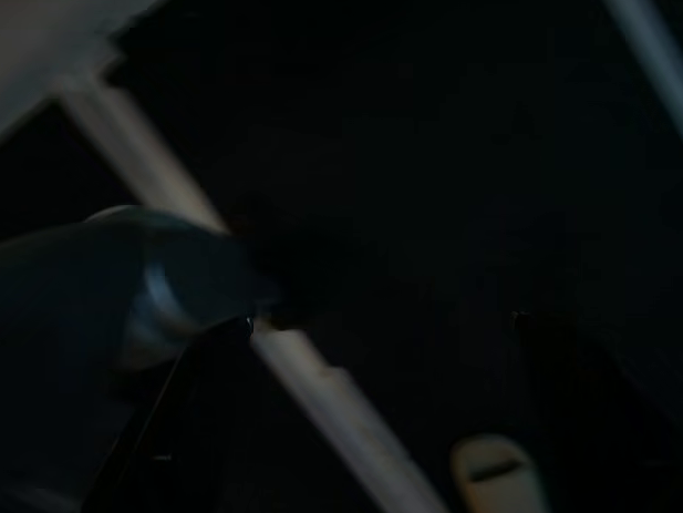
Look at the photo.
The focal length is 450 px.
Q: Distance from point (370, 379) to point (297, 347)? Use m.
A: 0.118m
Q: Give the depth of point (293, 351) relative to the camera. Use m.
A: 0.656m
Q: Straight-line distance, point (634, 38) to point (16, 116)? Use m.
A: 0.829m
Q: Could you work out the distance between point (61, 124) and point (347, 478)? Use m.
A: 0.651m
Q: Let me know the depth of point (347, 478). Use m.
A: 0.686m
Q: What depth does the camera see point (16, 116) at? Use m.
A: 0.613m
